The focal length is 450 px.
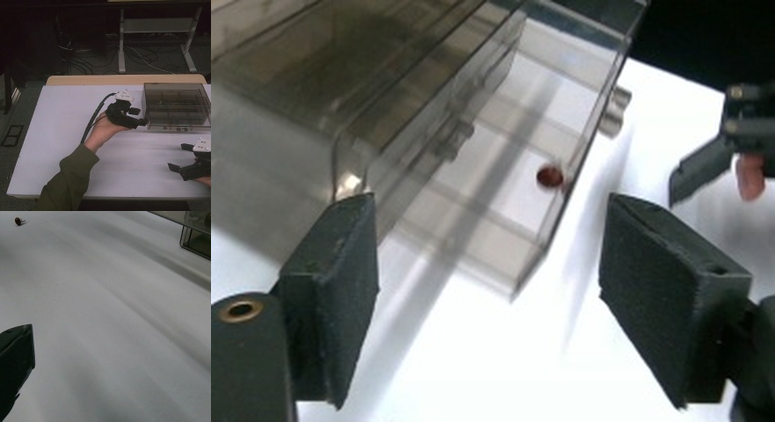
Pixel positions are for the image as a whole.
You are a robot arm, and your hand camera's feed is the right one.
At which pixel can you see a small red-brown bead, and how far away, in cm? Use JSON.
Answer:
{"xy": [550, 174], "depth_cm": 19.4}

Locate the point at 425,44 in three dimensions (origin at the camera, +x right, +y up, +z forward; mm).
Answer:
(-27, 67, 177)

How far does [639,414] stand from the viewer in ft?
0.716

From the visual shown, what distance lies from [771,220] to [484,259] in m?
0.266

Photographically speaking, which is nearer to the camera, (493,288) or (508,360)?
(493,288)

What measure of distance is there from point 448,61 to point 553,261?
0.415ft

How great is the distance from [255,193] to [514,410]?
0.146 metres

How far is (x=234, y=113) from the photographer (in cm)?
14.2

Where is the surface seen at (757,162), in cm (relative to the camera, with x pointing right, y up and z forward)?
(13.8, 2.6, 24.9)

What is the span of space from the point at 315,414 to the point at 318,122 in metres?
0.122

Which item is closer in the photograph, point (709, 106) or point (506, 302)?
point (506, 302)

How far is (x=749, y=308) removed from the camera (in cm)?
7.4

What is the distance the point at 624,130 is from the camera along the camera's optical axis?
35.3 cm

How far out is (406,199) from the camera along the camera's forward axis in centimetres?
14.4

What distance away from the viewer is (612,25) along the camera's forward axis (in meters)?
0.299

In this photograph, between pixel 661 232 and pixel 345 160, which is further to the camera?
pixel 345 160

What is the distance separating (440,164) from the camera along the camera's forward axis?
281 millimetres

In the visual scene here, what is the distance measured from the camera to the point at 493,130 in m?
0.315
